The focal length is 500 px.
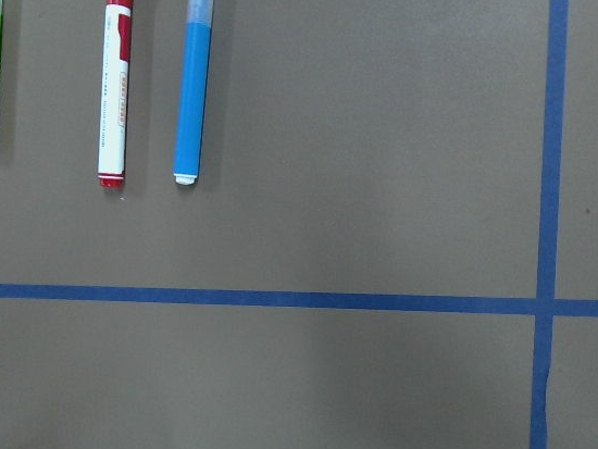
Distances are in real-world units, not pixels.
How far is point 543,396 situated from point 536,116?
6.57 inches

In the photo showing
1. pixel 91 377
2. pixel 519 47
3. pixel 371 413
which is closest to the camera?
pixel 519 47

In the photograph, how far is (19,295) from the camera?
35.3 centimetres

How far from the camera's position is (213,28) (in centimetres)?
32.0

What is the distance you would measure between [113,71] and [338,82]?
5.60 inches

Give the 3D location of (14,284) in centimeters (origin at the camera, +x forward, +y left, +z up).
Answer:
(35.3, 20.0, -4.2)

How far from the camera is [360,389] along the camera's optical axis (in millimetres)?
318

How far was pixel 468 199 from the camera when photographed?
0.301 metres

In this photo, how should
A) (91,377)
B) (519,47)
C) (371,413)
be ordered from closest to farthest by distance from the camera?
(519,47), (371,413), (91,377)

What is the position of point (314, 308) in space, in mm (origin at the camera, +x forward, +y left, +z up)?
(319, -10, -54)

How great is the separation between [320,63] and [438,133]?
84 mm

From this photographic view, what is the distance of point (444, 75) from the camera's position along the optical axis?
29.9 cm

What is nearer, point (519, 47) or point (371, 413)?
point (519, 47)

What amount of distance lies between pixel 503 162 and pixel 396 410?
0.166 m

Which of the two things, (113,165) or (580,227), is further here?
(113,165)

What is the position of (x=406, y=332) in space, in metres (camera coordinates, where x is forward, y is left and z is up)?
(0.311, -0.067, -0.067)

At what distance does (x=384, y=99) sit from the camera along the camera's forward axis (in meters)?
0.305

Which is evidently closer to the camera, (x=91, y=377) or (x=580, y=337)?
(x=580, y=337)

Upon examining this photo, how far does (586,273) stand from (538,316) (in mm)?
37

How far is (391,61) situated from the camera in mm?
303

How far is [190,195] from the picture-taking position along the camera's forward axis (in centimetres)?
32.8

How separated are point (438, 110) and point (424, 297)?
113mm

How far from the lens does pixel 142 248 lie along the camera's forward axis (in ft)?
1.102
